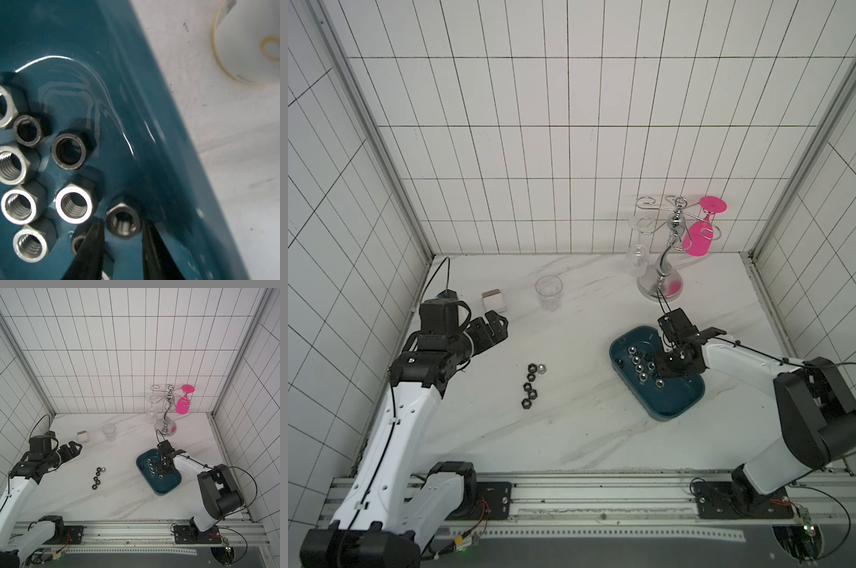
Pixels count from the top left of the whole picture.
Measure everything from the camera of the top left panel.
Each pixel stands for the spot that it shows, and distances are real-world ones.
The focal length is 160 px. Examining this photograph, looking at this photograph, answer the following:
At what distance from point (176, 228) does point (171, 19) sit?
116 millimetres

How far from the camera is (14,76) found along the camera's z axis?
0.085 meters

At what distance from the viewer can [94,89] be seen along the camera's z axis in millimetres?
89

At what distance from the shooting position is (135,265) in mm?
108

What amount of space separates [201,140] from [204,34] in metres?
0.055

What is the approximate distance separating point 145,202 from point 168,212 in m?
0.016

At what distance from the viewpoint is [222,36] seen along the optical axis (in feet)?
0.251

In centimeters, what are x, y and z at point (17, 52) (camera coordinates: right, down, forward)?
(-6.8, -4.5, 8.0)

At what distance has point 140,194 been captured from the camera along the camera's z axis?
0.101m

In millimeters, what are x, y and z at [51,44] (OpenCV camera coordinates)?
(-49, -49, 82)

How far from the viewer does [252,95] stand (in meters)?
0.096

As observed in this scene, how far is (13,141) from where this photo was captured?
8.7 centimetres

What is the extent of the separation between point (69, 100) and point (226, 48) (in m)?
0.084

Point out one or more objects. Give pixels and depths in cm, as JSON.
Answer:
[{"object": "white jar", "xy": [269, 41], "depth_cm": 5.4}]

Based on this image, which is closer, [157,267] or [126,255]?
[157,267]

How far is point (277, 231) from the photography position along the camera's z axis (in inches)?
4.37
